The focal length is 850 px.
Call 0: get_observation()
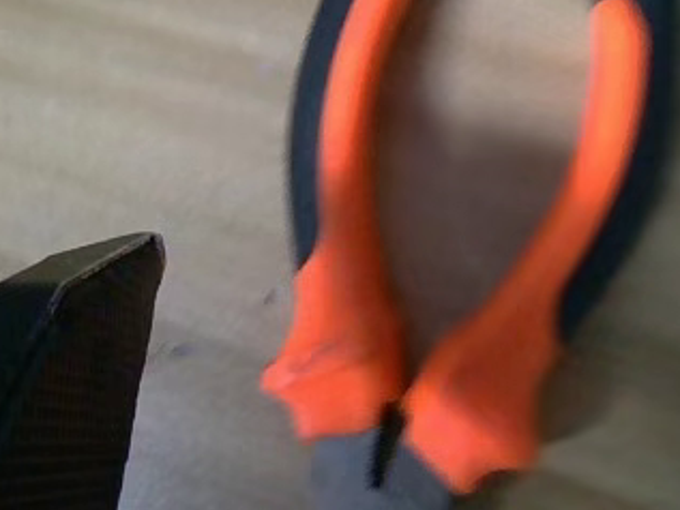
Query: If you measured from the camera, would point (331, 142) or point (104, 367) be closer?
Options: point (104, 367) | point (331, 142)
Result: point (104, 367)
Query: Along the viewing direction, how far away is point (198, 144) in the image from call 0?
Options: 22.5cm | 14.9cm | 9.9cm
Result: 14.9cm
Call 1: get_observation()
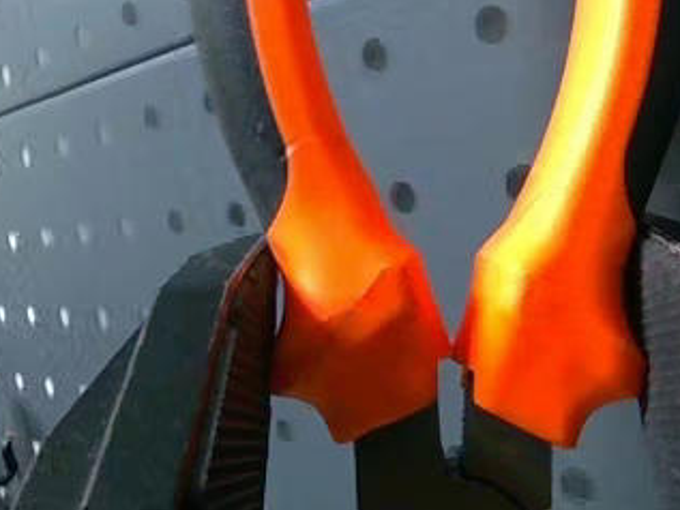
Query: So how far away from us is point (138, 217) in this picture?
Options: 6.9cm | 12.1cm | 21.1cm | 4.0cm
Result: 21.1cm
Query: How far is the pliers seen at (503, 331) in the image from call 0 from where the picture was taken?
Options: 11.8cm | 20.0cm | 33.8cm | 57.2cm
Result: 11.8cm
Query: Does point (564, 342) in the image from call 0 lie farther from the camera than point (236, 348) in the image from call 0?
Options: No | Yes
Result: No
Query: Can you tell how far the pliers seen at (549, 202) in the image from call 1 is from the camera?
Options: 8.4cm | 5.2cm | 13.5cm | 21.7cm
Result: 8.4cm
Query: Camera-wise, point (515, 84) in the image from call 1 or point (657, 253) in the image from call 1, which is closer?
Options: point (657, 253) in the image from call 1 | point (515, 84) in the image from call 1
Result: point (657, 253) in the image from call 1
